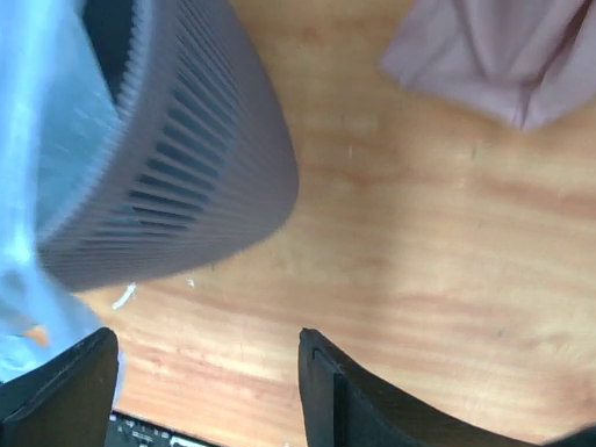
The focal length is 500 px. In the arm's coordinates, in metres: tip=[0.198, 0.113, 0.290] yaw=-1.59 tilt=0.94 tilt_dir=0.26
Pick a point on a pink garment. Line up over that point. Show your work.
Pink garment: pixel (519, 57)
Spot straight below the gripper: (337, 307)
Gap right in the picture ~ 0.113 m
Gap up in the picture ~ 0.139 m
Picture right, in the arm's axes = (cos(yaw), sin(yaw)) = (cos(-1.59), sin(-1.59)) = (-0.019, -1.000)
Picture up, in the arm's axes = (-sin(yaw), cos(yaw)) = (1.000, -0.019)
Move = gap right * picture right + gap up * picture up = 0.113 * (-0.019, -1.000) + 0.139 * (1.000, -0.019) = (0.137, -0.116) m
Goal = tip + move = (0.198, 0.113) + (0.137, -0.116) = (0.335, -0.003) m
Distance to move = sqrt(0.137**2 + (-0.116)**2) = 0.180 m
Already lined up (within 0.02 m)? 0.180 >= 0.02, so no
